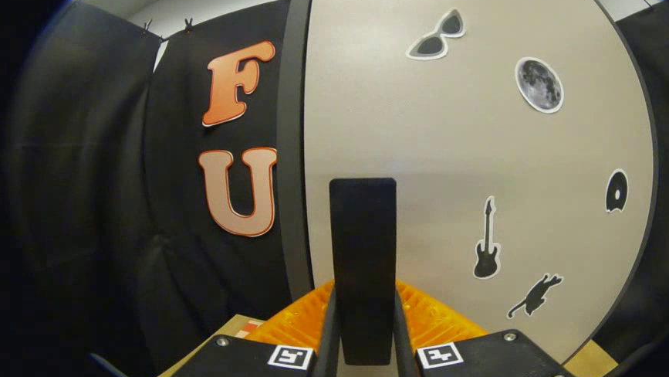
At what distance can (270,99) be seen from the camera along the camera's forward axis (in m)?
0.713

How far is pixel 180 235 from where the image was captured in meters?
0.867

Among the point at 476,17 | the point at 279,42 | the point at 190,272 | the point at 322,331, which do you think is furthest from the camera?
the point at 190,272

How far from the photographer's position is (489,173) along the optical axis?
13.1 cm

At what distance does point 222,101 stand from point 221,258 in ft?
2.056

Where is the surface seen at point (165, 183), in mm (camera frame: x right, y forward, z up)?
(-683, 854, 14)

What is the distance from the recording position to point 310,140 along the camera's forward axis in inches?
5.85

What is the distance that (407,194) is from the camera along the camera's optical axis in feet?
0.460

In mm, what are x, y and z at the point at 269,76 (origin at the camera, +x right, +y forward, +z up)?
(-213, 707, 396)

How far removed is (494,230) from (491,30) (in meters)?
0.157

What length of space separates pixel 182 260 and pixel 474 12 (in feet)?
3.795

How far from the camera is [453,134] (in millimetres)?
132

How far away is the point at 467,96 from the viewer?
0.419 ft

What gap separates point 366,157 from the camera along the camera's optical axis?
142 mm

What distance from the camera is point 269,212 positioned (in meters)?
0.735

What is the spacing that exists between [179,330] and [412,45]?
125.3 centimetres

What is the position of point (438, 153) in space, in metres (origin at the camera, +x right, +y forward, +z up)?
(0.059, 0.135, 0.023)

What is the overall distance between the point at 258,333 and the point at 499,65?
21.0 cm

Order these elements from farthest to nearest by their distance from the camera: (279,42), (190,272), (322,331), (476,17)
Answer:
(190,272), (279,42), (476,17), (322,331)

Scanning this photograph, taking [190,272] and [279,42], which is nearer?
[279,42]

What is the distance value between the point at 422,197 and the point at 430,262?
48 millimetres
